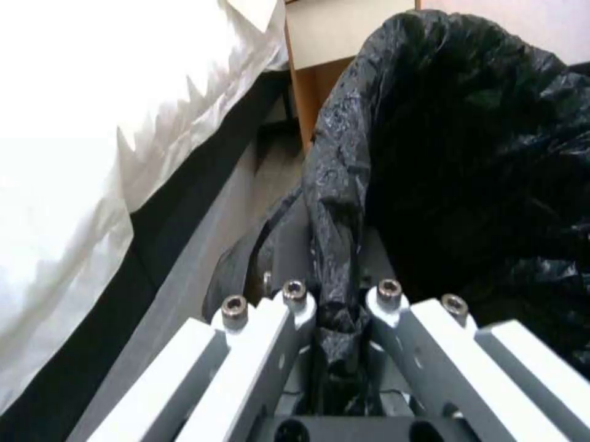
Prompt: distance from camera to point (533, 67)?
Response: 15.4 centimetres.

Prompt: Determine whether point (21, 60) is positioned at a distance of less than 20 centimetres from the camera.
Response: Nope.

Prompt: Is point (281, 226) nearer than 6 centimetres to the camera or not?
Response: Nope.

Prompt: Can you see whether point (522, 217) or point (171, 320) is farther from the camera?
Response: Point (171, 320).

